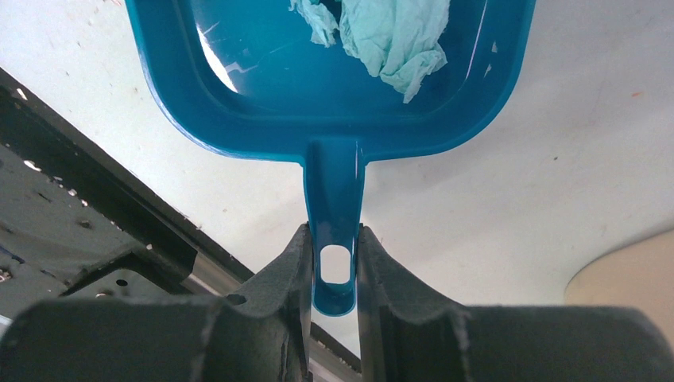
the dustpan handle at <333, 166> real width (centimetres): 1.8
